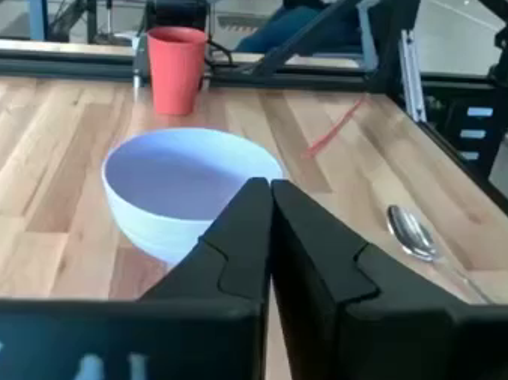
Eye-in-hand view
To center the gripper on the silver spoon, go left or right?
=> right
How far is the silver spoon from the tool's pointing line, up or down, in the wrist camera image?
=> 210 millimeters down
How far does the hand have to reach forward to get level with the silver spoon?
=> 309 millimeters
